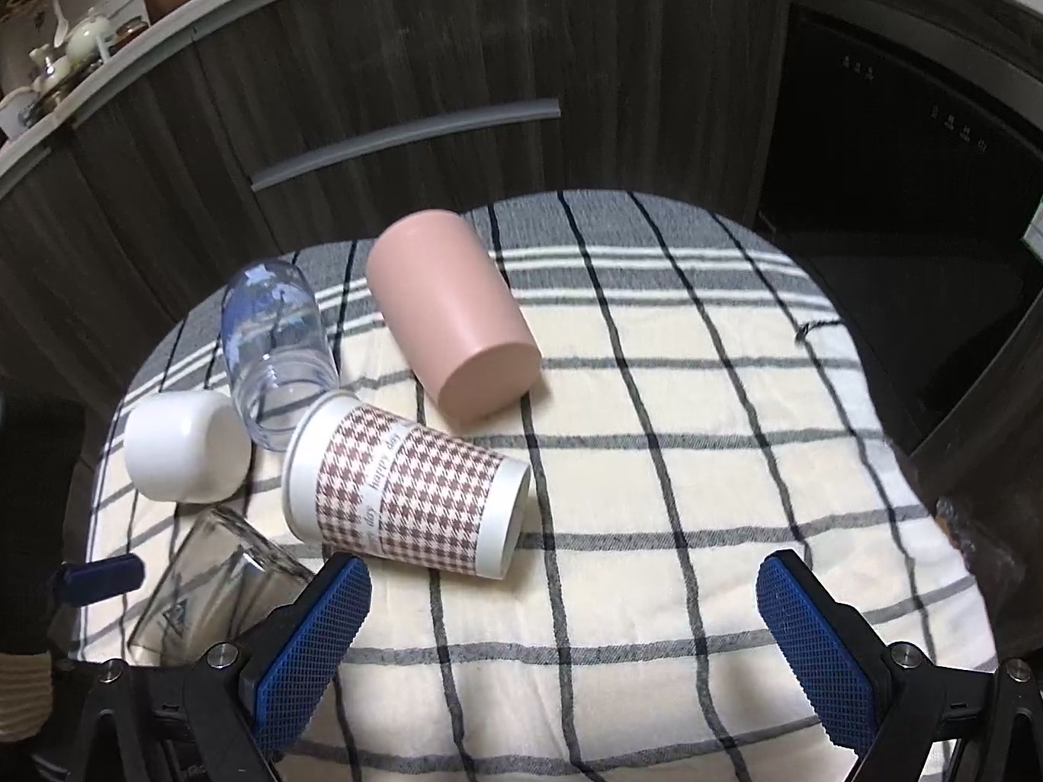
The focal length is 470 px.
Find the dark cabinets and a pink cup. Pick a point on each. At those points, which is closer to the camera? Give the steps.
Dark cabinets: at (402, 50), depth: about 54.8 cm
Pink cup: at (453, 315), depth: about 21.8 cm
Comparison: 21.8 < 54.8
Answer: pink cup
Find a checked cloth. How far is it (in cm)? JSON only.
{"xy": [670, 507], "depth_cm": 21.9}
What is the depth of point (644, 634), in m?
0.19
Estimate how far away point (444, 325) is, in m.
0.22
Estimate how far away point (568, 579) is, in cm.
20.2
